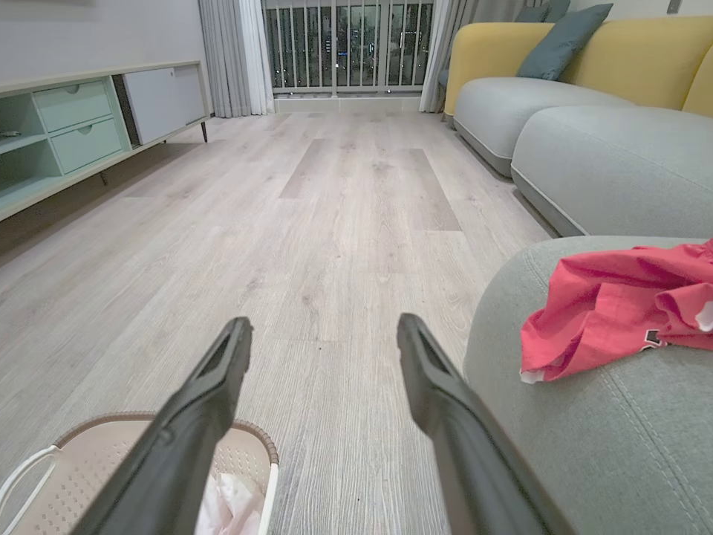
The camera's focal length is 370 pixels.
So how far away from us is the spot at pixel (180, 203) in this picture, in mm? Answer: 1626
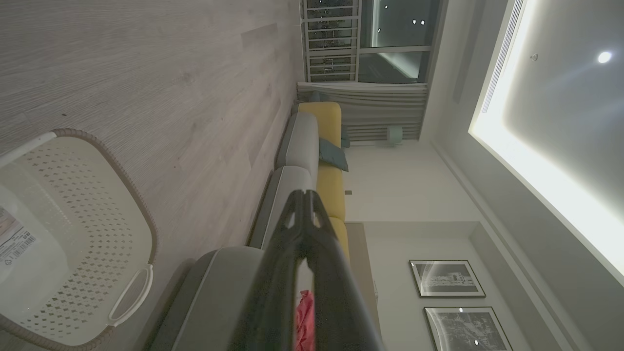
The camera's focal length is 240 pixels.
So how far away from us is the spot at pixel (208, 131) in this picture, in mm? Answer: 1016
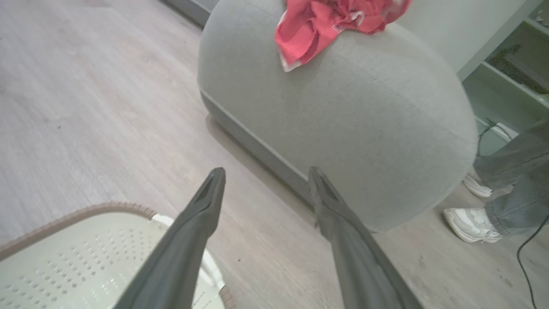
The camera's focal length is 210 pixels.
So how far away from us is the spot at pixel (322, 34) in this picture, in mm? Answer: 330
